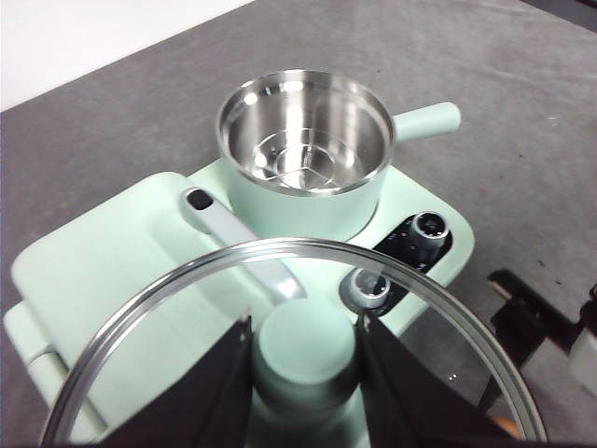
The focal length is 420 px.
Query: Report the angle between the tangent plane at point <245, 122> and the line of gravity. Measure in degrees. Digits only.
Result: 30
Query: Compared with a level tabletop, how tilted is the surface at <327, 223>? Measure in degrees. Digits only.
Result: 89
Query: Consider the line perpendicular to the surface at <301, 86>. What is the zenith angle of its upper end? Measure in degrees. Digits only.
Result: 65
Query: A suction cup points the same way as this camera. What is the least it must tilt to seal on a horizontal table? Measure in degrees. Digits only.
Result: 36
